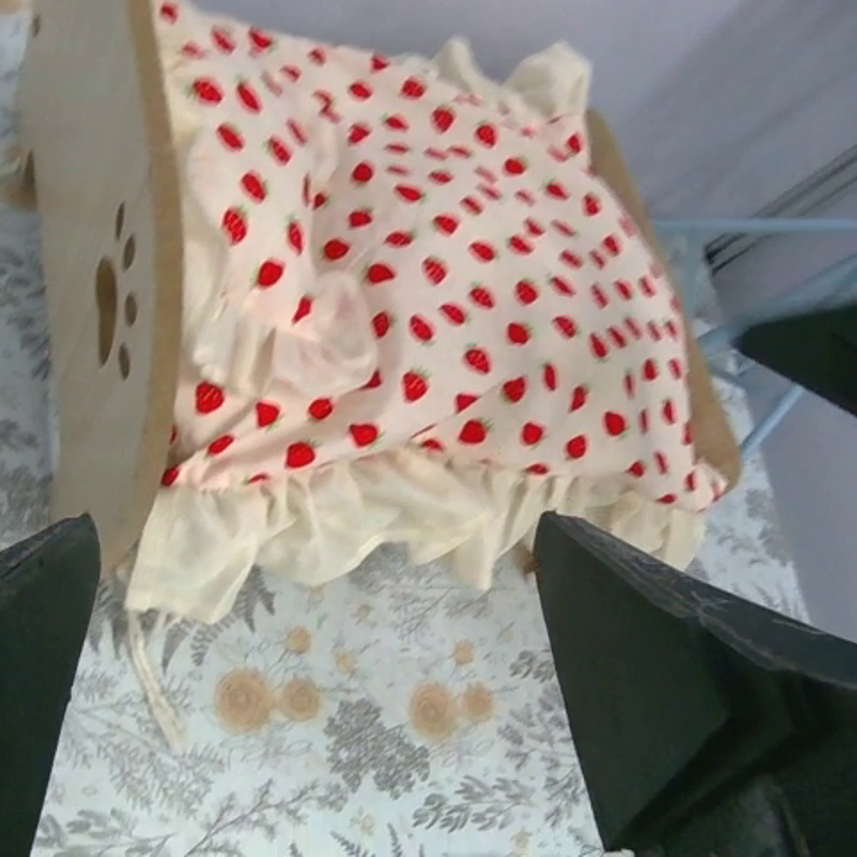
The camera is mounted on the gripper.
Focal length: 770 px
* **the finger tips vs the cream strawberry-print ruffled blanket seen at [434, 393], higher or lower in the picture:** lower
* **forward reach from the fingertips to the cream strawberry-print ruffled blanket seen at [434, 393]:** 21.5 cm
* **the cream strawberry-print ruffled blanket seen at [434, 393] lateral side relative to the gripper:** right
